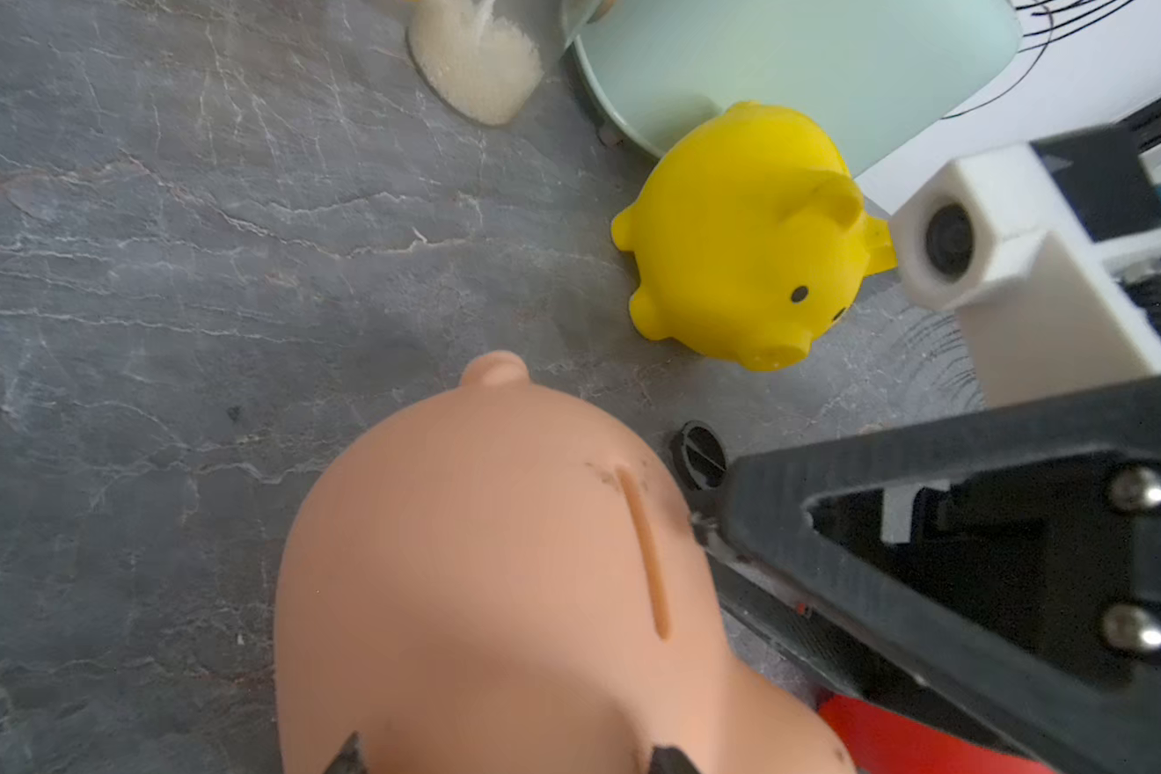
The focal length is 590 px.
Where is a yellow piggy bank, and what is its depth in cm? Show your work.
Pixel: (748, 235)
Endpoints: (660, 162), (829, 327)
Size in pixels = sqrt((829 - 660)^2 + (327 - 162)^2) = 236 px
Actual size: about 10.9 cm
Depth = focal length * actual size / size in pixels = 590 * 10.9 / 236 = 27.2 cm
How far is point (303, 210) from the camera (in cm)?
21.7
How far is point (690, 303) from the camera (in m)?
0.283
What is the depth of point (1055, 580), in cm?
10.6
